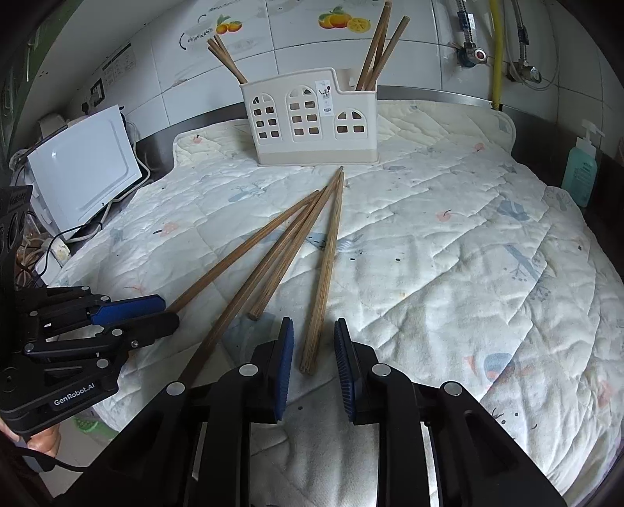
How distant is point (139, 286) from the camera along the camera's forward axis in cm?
18.1

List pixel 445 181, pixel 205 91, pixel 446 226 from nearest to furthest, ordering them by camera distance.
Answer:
pixel 446 226
pixel 445 181
pixel 205 91

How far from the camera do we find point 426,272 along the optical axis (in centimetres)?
14.8

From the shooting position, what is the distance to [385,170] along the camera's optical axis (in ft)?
0.937

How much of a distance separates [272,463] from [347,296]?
103mm

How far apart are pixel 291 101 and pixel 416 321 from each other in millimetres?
307

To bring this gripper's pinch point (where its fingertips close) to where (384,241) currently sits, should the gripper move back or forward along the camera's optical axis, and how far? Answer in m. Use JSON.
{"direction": "forward", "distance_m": 0.048}

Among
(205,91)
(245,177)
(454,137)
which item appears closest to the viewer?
(245,177)

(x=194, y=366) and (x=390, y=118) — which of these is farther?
(x=390, y=118)

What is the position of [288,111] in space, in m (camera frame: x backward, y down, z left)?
(-0.285, -0.214, 0.032)

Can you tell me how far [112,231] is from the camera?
294 mm

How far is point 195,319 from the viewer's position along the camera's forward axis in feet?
0.482

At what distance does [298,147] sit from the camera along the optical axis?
0.320 metres

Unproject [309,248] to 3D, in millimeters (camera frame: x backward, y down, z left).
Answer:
(-185, -13, 1)

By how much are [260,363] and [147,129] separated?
2.488 ft

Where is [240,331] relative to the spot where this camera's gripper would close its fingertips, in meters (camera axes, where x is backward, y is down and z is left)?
(-0.006, 0.003, 0.043)

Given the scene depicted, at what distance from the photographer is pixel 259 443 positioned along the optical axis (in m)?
0.086

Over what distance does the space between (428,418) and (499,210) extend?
9.13 inches

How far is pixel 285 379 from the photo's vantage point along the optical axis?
0.087m

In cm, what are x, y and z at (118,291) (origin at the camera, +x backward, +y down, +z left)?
(-17.7, 2.6, 18.8)

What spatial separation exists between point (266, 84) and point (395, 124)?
0.258 metres

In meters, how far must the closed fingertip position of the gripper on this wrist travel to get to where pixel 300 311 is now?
0.017

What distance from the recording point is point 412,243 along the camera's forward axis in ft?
0.562

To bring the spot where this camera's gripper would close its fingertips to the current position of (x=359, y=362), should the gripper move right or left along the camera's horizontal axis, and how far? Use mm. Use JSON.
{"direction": "right", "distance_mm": 18}

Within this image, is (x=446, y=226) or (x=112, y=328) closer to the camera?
(x=112, y=328)

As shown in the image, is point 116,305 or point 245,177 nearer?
point 116,305

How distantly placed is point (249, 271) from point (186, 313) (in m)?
0.057
